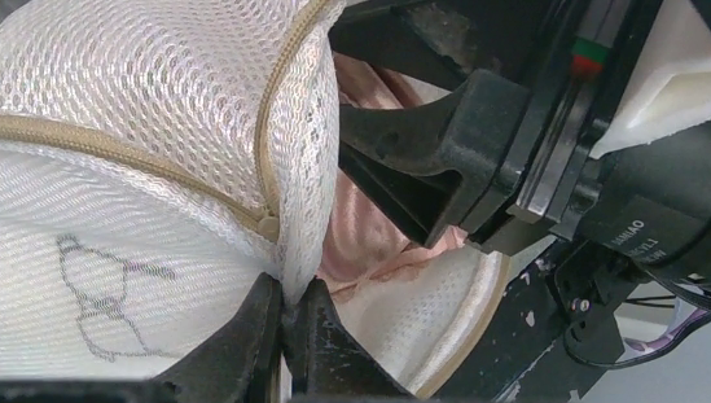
The distance between the camera and the surface at column 508, row 97 comes out to twelve centimetres.
The camera's distance to the surface at column 554, row 259 is greater than its distance to the surface at column 591, row 68 by thirty-one centimetres.
In this photo, of the surface at column 383, row 46 and the surface at column 207, row 174, the more distant one is the surface at column 383, row 46.
The distance between the lens and the surface at column 395, row 1 is eighteen centimetres.
From the viewpoint of this photo, the surface at column 710, row 360 is fifty-five centimetres away.
Taking depth into account, the surface at column 554, row 259 and the surface at column 508, row 97 are thirty-five centimetres apart.
